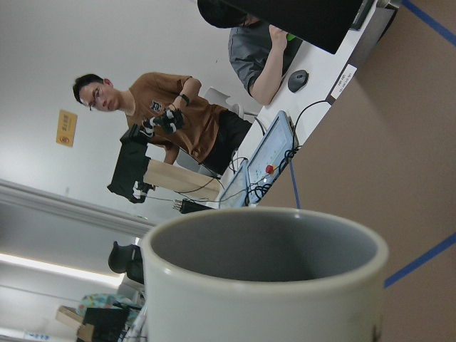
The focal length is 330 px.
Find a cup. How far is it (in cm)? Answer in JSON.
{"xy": [249, 274], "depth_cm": 15.5}
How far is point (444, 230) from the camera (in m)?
0.391
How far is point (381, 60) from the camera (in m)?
0.598
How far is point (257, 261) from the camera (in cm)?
15.3
